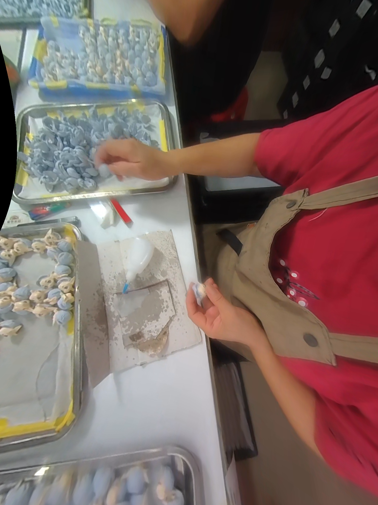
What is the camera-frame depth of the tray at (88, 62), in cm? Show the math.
Edges: (32, 55), (165, 61)
Physical size across the view ≈ 33.9 cm
Apparent size = sqrt((165 - 32)^2 + (61 - 55)^2) = 133 px
Focal length ≈ 160 px
Distance from the camera = focal length * physical size / apparent size = 160 * 33.9 / 133 = 40.8 cm
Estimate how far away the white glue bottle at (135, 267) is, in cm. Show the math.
Edges: (146, 239), (123, 293)
Physical size across the view ≈ 11.4 cm
Apparent size = sqrt((146 - 123)^2 + (293 - 239)^2) = 59 px
Distance from the camera = focal length * physical size / apparent size = 160 * 11.4 / 59 = 30.9 cm
